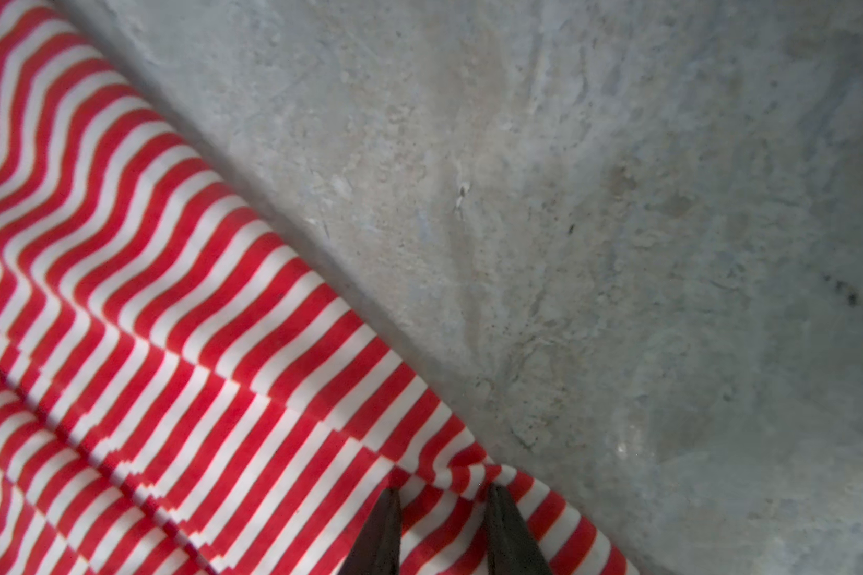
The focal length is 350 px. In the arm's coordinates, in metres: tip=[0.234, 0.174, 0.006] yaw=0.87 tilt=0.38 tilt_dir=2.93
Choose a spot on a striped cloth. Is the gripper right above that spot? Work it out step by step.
Striped cloth: pixel (178, 420)
Spot straight below the gripper: (435, 507)
Gap right in the picture ~ -0.075 m
Gap up in the picture ~ 0.018 m
Picture right, in the arm's axes = (cos(yaw), sin(yaw)) = (cos(0.87), sin(0.87)) = (0.645, 0.764)
Picture up, in the arm's axes = (-sin(yaw), cos(yaw)) = (-0.764, 0.645)
Move = gap right * picture right + gap up * picture up = -0.075 * (0.645, 0.764) + 0.018 * (-0.764, 0.645) = (-0.062, -0.046) m
New position = tip + move = (0.234, 0.174) + (-0.062, -0.046) = (0.172, 0.128) m
Length of the move = sqrt((-0.062)**2 + (-0.046)**2) = 0.077 m
Lined up (within 0.02 m)? 0.077 >= 0.02, so no
